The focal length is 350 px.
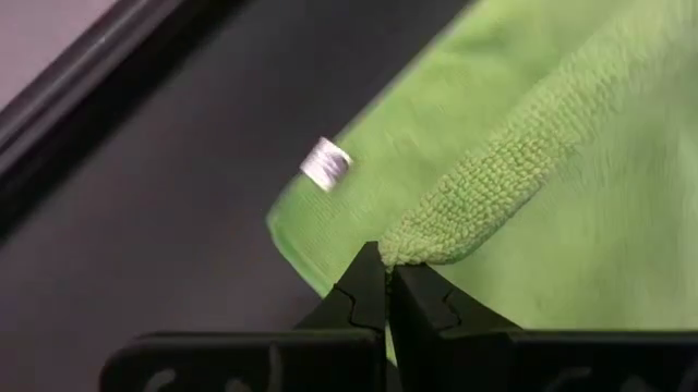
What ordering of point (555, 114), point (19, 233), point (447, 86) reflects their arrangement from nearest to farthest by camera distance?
point (555, 114) → point (447, 86) → point (19, 233)

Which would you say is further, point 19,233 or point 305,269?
point 19,233

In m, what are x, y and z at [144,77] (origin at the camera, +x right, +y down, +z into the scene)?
(-0.125, -0.074, 0.212)

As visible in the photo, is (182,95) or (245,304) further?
(182,95)

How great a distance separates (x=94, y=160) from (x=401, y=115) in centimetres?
17.8

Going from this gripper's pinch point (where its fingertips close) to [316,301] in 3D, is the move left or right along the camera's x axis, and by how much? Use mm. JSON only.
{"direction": "left", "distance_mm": 27}

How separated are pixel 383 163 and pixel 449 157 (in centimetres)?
3.1

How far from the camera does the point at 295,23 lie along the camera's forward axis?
0.687ft

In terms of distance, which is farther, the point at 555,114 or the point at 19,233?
the point at 19,233

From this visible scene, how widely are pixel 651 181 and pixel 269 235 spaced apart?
173mm

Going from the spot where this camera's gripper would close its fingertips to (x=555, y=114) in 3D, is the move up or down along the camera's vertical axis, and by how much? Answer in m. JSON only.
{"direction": "up", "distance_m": 0.048}

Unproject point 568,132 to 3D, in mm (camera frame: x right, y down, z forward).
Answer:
(74, -23, 119)

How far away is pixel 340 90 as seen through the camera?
0.196 m

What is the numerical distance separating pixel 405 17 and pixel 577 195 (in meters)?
0.133

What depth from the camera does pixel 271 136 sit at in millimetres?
194

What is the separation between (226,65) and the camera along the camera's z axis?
8.19 inches

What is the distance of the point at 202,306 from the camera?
177 millimetres

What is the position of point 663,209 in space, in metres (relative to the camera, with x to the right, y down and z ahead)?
(0.130, 0.004, 0.146)

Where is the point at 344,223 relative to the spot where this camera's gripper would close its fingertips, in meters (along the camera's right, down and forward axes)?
(-0.014, -0.007, 0.060)

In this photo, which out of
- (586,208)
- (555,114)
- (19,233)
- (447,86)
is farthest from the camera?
(19,233)

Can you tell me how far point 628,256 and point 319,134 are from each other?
0.153 metres

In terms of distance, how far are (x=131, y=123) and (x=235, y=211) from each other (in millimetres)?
87

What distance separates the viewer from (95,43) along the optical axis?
0.650ft

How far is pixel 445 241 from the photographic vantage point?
10.1cm

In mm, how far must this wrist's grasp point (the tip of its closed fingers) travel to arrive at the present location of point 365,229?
57

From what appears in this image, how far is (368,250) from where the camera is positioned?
0.323 feet

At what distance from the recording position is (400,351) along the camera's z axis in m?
0.084
